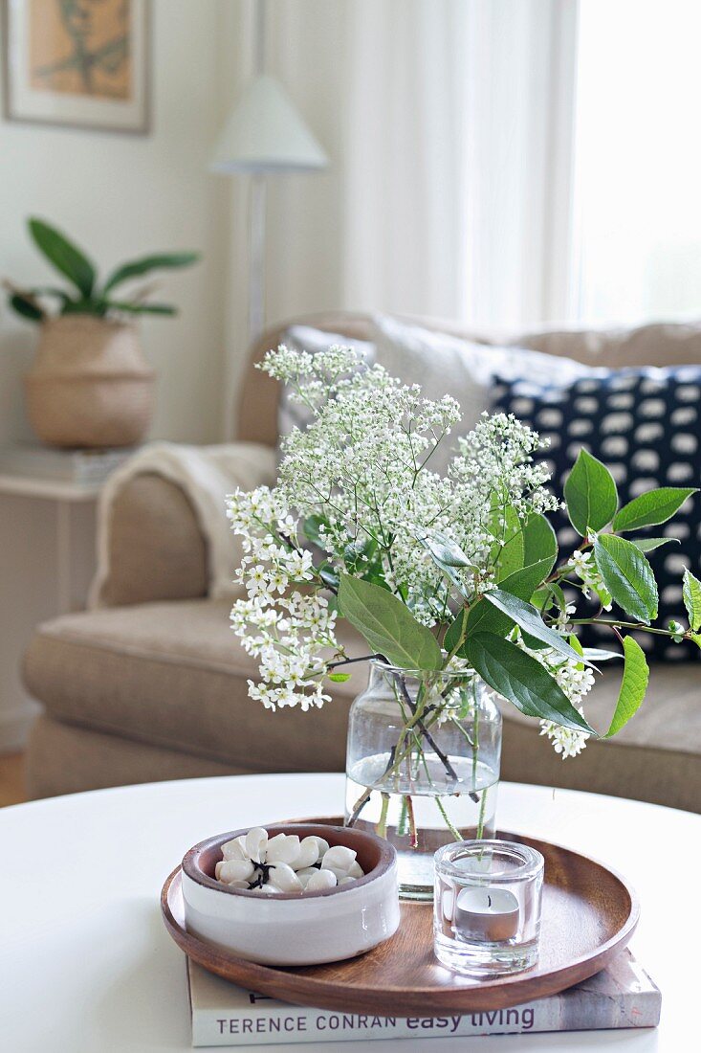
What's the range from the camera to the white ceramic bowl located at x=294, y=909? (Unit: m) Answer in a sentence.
Seen from the camera, the white ceramic bowl located at x=294, y=909 lies at a depth of 1.419 metres.

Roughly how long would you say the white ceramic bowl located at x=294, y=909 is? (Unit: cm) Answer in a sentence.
Judging from the image, the white ceramic bowl located at x=294, y=909 is about 15.6 centimetres long.

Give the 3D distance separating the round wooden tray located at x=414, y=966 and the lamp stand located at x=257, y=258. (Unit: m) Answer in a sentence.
The straight-line distance between the round wooden tray located at x=414, y=966 and the lamp stand located at x=257, y=258 is 2.414 metres.

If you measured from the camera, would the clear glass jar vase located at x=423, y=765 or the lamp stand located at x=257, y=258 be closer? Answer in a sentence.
When the clear glass jar vase located at x=423, y=765 and the lamp stand located at x=257, y=258 are compared by distance to the camera, the closer is the clear glass jar vase.

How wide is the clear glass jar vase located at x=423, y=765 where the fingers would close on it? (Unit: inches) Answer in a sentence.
The width across the clear glass jar vase located at x=423, y=765 works out to 4.6 inches.

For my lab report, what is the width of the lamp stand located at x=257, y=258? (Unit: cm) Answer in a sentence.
For the lamp stand located at x=257, y=258, the width is 2.4 centimetres.

